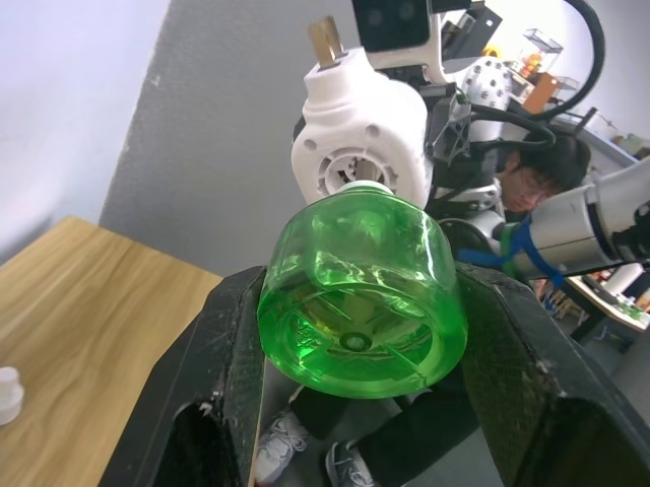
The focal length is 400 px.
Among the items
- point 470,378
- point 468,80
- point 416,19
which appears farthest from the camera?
point 468,80

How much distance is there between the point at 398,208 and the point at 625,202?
0.254 meters

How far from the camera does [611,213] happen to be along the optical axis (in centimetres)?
27.4

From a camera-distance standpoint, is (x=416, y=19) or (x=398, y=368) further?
(x=416, y=19)

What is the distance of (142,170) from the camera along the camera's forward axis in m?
0.728

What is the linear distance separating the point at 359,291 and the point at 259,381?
28 mm

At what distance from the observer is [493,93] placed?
30.6 cm

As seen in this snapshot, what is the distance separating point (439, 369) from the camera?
0.086 meters

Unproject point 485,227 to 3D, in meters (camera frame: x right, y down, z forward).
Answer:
(0.128, -0.010, 0.325)

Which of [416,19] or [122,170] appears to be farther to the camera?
[122,170]

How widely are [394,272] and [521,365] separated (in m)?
0.026

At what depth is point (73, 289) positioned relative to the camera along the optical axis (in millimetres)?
425

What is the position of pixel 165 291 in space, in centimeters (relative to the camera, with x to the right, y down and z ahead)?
(-20.1, 6.5, 49.9)

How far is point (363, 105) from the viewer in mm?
153

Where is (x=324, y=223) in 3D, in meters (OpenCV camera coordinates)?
(-0.001, -0.004, 0.090)

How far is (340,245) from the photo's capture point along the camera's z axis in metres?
0.083

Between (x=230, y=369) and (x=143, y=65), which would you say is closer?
(x=230, y=369)

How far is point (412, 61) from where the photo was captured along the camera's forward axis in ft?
0.650

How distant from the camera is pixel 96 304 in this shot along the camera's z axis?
426 mm

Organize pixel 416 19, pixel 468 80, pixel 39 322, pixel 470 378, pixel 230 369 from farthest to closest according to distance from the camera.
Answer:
pixel 39 322 > pixel 468 80 > pixel 416 19 > pixel 470 378 > pixel 230 369

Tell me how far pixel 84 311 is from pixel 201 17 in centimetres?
47.2

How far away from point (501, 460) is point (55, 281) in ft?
1.562

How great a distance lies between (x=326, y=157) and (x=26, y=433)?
326 mm
